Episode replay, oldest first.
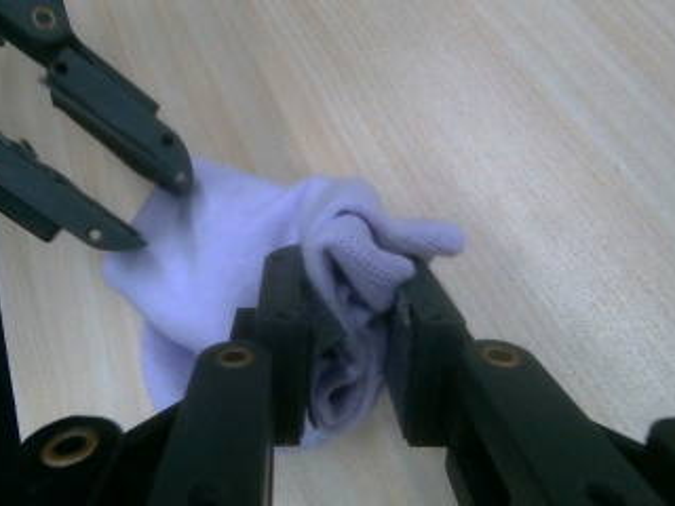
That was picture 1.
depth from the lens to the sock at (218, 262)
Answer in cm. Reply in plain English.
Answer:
The sock at (218, 262) sits about 10.5 cm away.
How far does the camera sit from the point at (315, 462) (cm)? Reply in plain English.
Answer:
11.8 cm from the camera.
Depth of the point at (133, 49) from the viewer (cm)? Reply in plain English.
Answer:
The point at (133, 49) sits about 17.4 cm away.
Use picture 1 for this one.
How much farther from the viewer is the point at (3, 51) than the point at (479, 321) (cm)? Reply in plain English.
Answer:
Estimated 8.0 cm.
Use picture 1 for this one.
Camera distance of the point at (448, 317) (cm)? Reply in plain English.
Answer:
The depth is 7.2 cm.
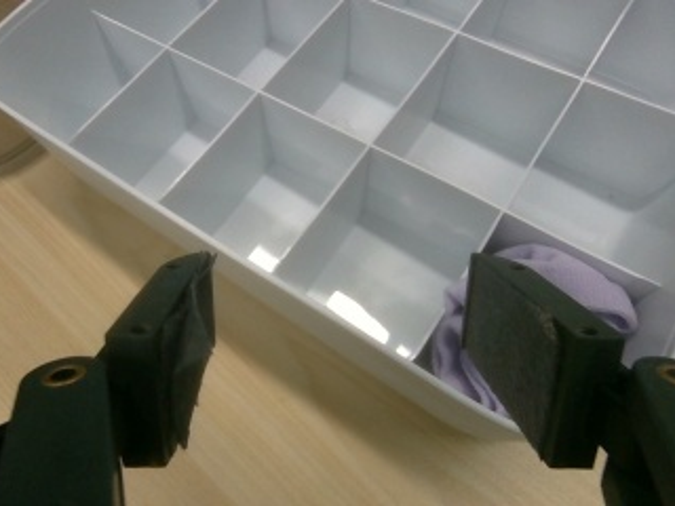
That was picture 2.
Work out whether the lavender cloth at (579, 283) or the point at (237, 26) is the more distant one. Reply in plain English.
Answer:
Looks like the point at (237, 26).
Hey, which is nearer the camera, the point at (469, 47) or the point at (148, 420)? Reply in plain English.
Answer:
It's the point at (148, 420).
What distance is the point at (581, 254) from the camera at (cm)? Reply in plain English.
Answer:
It's roughly 17.8 cm from the lens.
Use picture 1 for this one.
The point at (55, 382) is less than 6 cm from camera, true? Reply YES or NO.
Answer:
NO
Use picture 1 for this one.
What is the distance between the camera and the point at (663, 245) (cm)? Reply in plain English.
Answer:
I'd say 11.1 cm.
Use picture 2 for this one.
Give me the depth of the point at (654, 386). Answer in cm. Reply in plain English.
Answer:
6.4 cm from the camera.
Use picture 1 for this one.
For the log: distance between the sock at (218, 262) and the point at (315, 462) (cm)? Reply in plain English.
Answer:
~5.8 cm
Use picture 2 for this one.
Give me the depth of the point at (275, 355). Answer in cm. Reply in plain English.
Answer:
Estimated at 22.0 cm.
